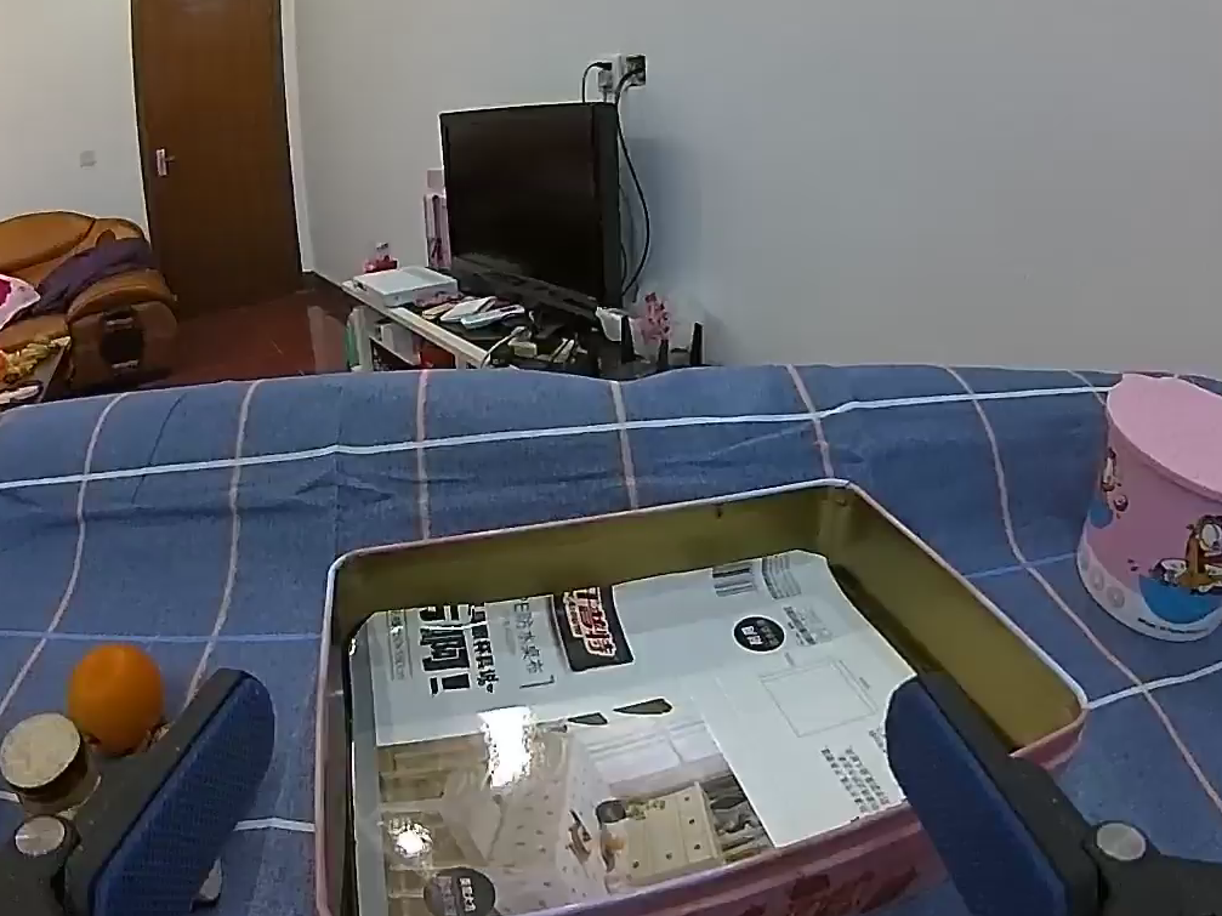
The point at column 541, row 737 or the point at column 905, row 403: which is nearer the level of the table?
The point at column 541, row 737 is lower.
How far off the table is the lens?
The camera is at 7.3in.
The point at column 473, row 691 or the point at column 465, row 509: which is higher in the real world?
It's the point at column 465, row 509.
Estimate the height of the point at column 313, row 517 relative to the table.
It's 0.9in up.
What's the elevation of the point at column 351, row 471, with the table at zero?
It's 1.4in up.
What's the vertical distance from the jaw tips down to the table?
The tips are 3.7in up.
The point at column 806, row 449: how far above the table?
Its height is 1.5in.
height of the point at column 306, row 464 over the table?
Its height is 1.5in.
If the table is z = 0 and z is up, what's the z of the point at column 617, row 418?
Its height is 1.9in.
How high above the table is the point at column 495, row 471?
Its height is 1.3in.
